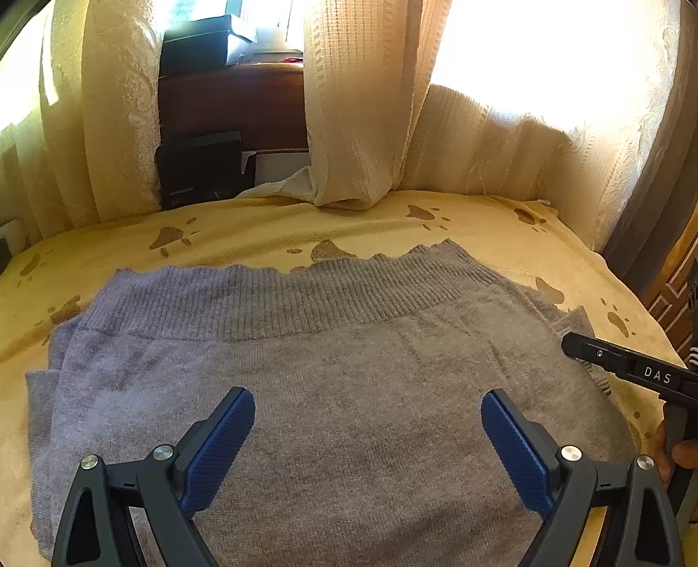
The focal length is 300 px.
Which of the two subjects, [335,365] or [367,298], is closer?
[335,365]

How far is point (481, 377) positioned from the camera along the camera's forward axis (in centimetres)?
16.8

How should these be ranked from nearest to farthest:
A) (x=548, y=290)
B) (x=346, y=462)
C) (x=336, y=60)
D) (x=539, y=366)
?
(x=346, y=462)
(x=539, y=366)
(x=336, y=60)
(x=548, y=290)

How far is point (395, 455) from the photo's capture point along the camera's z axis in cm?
12.7

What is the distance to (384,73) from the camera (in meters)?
0.241

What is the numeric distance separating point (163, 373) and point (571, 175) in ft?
2.091

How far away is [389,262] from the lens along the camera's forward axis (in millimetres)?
254

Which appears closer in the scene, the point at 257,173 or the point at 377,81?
the point at 377,81

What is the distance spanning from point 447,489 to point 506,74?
1.555 feet

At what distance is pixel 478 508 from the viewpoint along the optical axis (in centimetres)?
10.6

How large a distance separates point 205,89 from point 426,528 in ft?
1.325

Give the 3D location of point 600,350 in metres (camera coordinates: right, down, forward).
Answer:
(0.186, 0.046, 0.158)

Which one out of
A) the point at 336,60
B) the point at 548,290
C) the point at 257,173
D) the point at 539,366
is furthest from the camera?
the point at 257,173

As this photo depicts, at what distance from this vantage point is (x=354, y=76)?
0.772 ft

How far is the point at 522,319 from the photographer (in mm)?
217

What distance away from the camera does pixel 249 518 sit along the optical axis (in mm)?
95

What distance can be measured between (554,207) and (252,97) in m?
0.549

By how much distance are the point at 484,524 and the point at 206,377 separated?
0.562 feet

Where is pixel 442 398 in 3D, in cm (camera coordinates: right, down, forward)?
(5.3, 6.5, 15.4)

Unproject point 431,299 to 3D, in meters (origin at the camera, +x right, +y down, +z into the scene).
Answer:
(0.065, 0.012, 0.227)

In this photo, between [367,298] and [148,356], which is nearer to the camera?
[148,356]

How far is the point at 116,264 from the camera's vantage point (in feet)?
0.751

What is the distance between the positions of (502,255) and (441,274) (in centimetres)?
12.0
